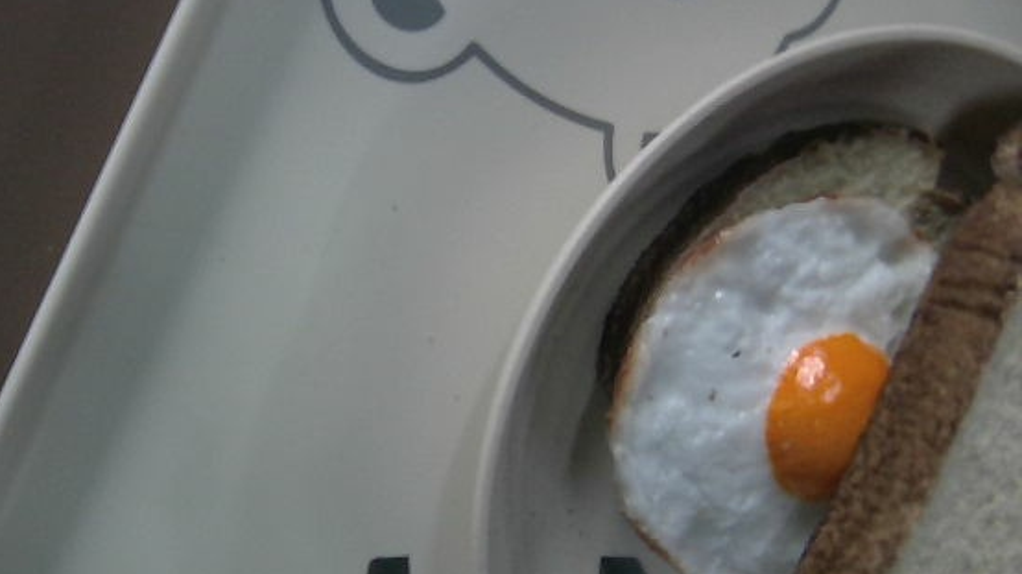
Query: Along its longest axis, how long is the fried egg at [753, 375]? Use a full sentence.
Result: The longest side of the fried egg at [753, 375] is approximately 8.2cm.
